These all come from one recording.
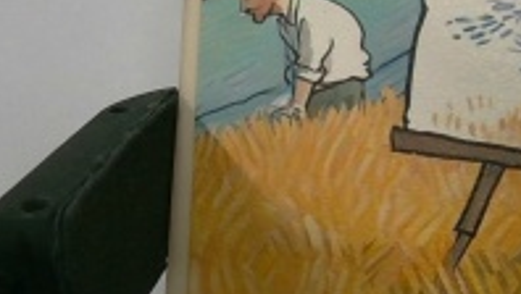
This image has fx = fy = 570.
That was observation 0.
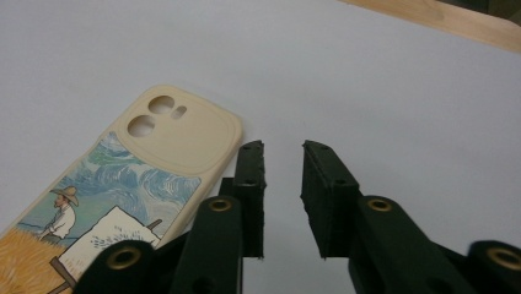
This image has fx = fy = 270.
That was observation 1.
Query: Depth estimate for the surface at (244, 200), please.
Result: 7.7 centimeters.
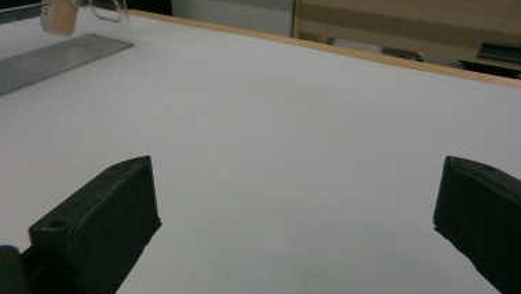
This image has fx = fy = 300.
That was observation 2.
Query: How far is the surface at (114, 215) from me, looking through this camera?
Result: 7.0 centimeters.
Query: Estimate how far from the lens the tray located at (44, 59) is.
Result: 37.4 centimeters.
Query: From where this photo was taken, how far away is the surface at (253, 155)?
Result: 23.7 centimeters.
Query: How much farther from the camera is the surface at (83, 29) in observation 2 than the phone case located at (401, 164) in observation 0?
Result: 30.8 centimeters.
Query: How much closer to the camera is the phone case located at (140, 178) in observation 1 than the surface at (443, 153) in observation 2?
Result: 7.8 centimeters.
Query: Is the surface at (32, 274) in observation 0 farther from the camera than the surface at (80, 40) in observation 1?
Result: Nope.
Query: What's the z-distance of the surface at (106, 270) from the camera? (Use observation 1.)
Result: 5.4 centimeters.
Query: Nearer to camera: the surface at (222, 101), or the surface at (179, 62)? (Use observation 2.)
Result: The surface at (222, 101).
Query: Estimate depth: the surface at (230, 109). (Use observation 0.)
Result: 8.3 centimeters.
